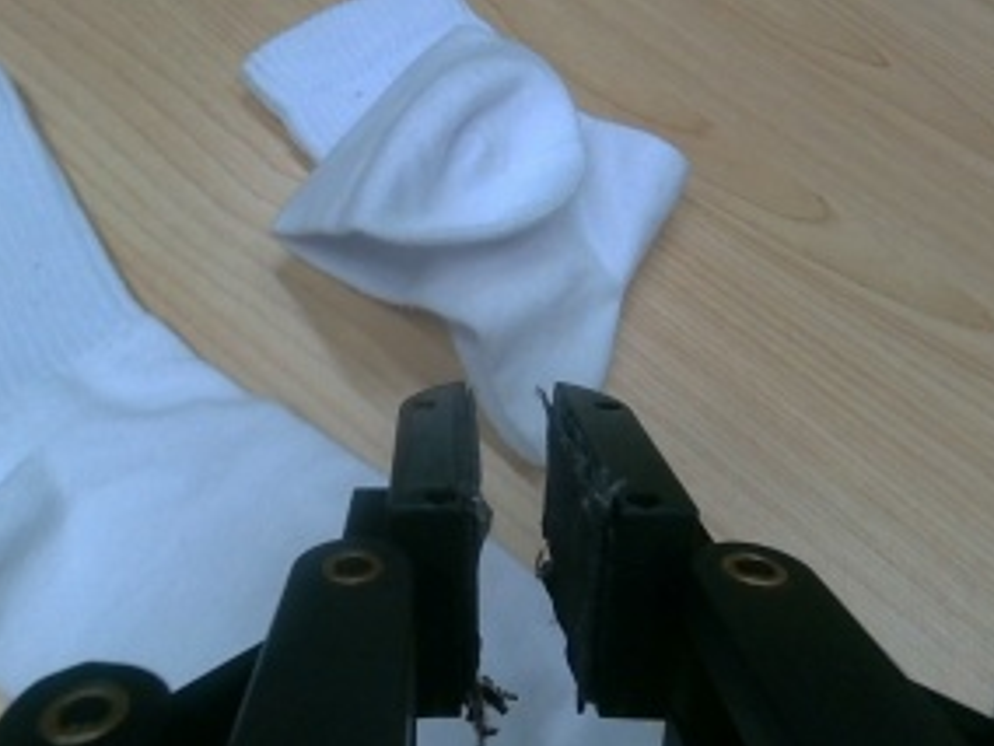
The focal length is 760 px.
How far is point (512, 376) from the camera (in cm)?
17.1
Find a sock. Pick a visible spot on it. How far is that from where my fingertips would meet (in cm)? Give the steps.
Where the fingertips would meet: at (492, 460), depth: about 11.2 cm
Sock: at (481, 201), depth: about 17.1 cm
Forward = object depth - fingertip depth = 17.1 - 11.2 = 5.9 cm
Right of the fingertips: about 0.2 cm
Down from the fingertips: about -5.5 cm
Straight-line distance = sqrt(forward^2 + right^2 + down^2) = sqrt(5.9^2 + 0.2^2 + (-5.5)^2) = 8.1 cm
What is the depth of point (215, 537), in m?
0.16
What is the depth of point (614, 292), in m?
0.18
